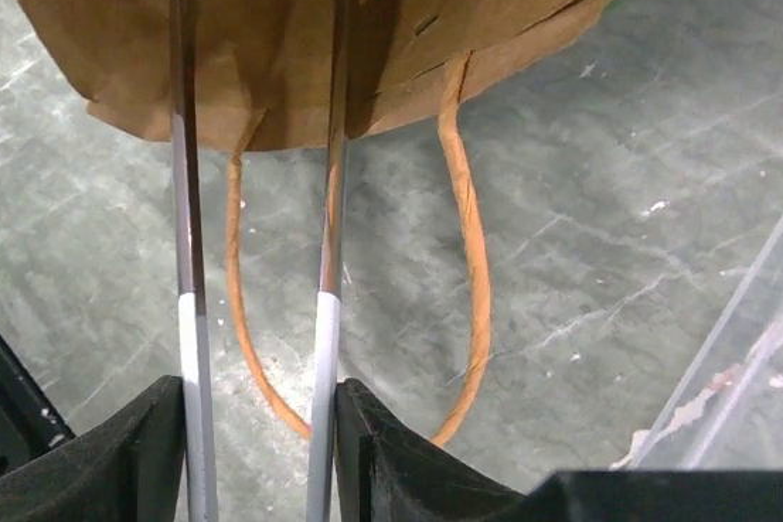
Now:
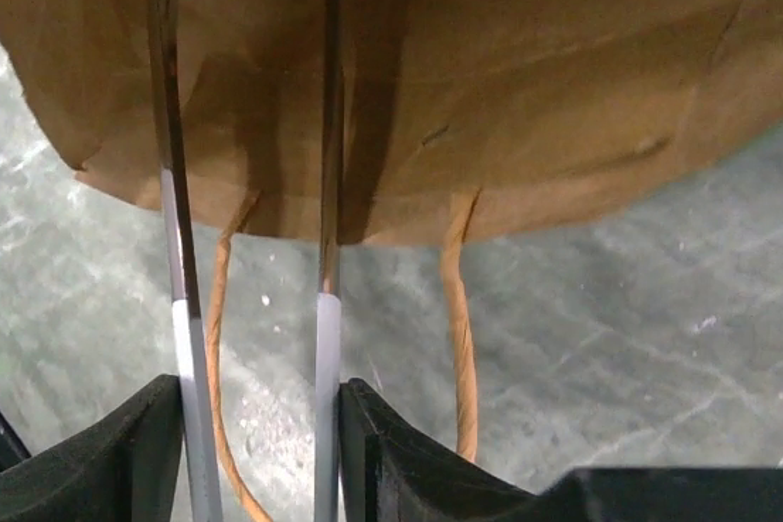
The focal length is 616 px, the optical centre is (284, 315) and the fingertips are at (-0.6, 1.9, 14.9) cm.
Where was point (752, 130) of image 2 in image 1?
[702, 20]
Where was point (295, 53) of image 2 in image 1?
out of view
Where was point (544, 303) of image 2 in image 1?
[503, 195]
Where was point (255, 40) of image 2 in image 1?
out of view
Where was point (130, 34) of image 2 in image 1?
out of view
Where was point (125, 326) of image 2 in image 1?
[109, 235]
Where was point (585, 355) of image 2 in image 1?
[542, 243]
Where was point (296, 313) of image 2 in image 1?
[271, 215]
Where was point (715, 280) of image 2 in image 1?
[664, 166]
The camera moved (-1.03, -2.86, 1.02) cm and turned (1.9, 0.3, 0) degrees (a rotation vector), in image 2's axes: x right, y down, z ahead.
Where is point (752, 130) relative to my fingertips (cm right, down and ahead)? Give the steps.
In image 1: (702, 20)
Lens distortion: small
Without the rotation = (702, 20) rotated by (-1.9, -0.3, 0) degrees = (691, 46)
Shift in y = 46 − 130 = -84 px
Pixels from centre = 46 − 315 = -269 px
Depth = (focal length × move down − pixels from centre × move ahead) ÷ shift = (616 × (-2.86) − (-269) × 1.02) ÷ (-84) = (-1761.76 − (-274.38)) ÷ (-84) = -1487.38 ÷ (-84) = 17.7 cm
Right of the camera ≈ 13.6 cm
Down from the camera ≈ -5.4 cm
Offset = (right, down, depth) − fingertips = (13.6, -5.4, 17.7) − (-0.6, 1.9, 14.9) = (14.2, -7.3, 2.8) cm
Between the fingers? no
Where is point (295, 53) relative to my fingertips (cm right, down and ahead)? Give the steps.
In image 1: out of view, so can't triangulate
Depth ≈ 20.6 cm
Right of the camera = (x − centre x) × depth ÷ focal length = (295 − 284) × 20.6 ÷ 616 = 0.4 cm
Down from the camera = (y − centre y) × depth ÷ focal length = (53 − 315) × 20.6 ÷ 616 = -8.8 cm
Offset = (right, down, depth) − fingertips = (0.4, -8.8, 20.6) − (-0.6, 1.9, 14.9) = (1.0, -10.7, 5.7) cm
Between the fingers? no
